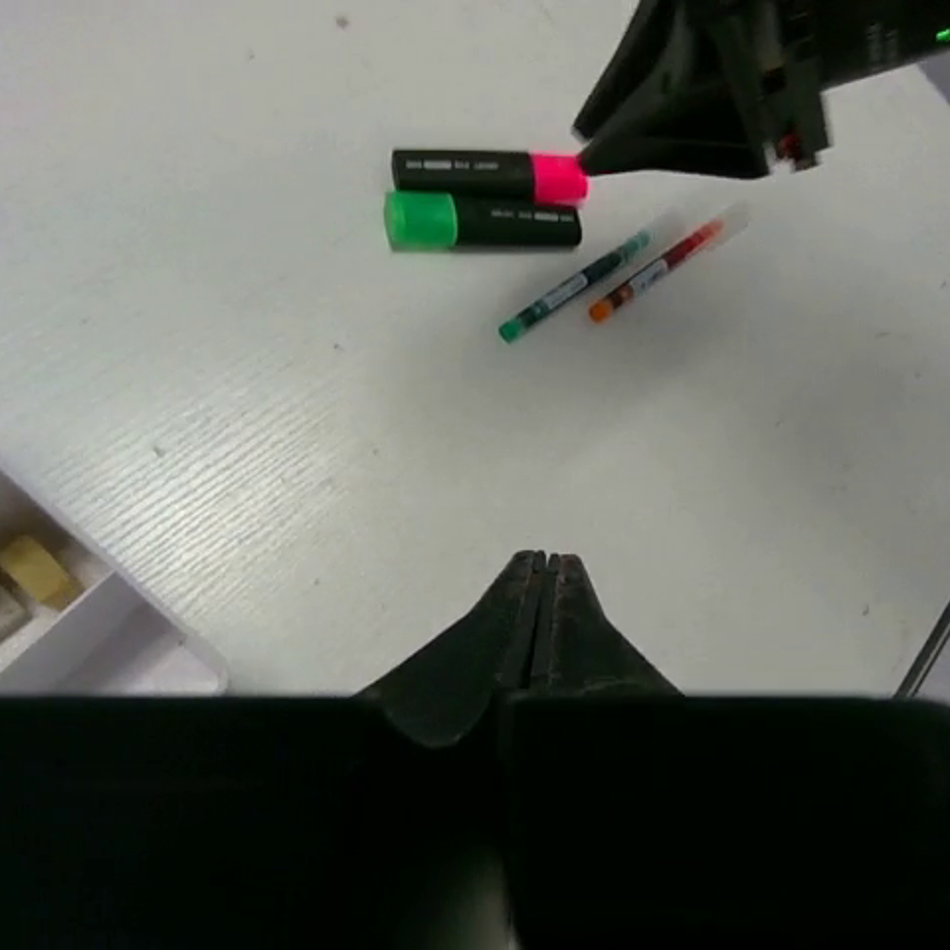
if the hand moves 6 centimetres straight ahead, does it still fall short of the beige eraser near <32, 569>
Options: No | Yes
Yes
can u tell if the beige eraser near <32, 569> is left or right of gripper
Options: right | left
left
